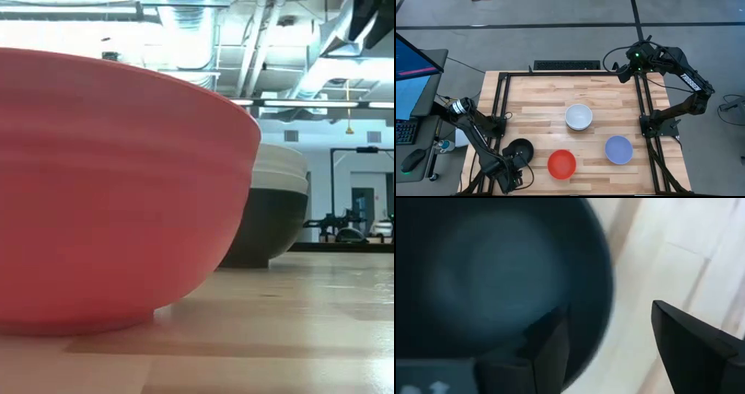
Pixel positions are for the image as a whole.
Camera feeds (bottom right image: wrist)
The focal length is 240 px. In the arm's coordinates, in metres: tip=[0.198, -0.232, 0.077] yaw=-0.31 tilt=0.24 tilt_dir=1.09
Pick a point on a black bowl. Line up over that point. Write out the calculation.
Black bowl: at (477, 261)
Going straight down, the gripper lands at: (596, 282)
Gap right in the picture ≈ -0.093 m
Gap up in the picture ≈ 0.018 m
Picture right, in the arm's axes = (cos(yaw), sin(yaw)) = (cos(-0.31), sin(-0.31)) = (0.952, -0.305)
Picture up, in the arm's axes = (-sin(yaw), cos(yaw)) = (0.305, 0.952)
Move = gap right · picture right + gap up · picture up = -0.093 · (0.952, -0.305) + 0.018 · (0.305, 0.952) = (-0.083, 0.046) m
Target = tip + move = (0.198, -0.232) + (-0.083, 0.046) = (0.115, -0.186) m
Length of the move = √((-0.083)² + 0.046²) = 0.095 m
Lined up before the move (within 0.02 m)? 0.095 ≥ 0.02, so no
